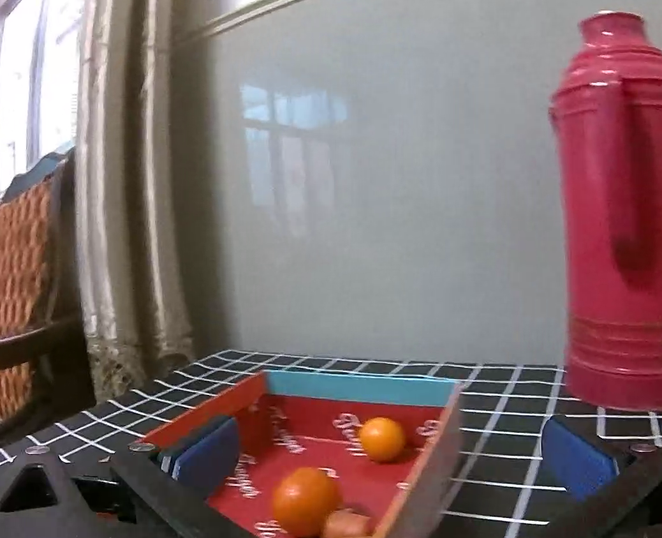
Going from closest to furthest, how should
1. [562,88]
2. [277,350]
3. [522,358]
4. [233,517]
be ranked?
[233,517] → [562,88] → [522,358] → [277,350]

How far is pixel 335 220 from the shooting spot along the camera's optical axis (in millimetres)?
641

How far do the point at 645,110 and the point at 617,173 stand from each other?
0.224 feet

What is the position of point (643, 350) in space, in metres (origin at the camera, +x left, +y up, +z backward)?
(-0.253, -0.064, -0.326)

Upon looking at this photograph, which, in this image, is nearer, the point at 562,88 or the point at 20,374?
the point at 562,88

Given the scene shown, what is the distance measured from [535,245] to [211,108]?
1.792 feet

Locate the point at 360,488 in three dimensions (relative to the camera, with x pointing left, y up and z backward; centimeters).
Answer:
(-1.7, -14.3, -28.8)

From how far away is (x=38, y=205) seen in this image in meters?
0.82

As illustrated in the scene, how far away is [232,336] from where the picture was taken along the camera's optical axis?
0.76 m

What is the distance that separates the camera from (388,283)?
1.993ft

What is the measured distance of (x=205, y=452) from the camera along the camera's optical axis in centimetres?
10.5

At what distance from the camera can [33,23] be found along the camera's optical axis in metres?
1.37

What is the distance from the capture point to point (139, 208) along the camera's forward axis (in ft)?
2.31

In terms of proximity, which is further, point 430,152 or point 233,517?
point 430,152

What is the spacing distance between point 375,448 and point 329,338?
1.152ft

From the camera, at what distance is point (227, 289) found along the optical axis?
755 mm

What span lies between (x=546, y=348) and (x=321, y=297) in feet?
1.01

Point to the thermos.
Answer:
[636,221]
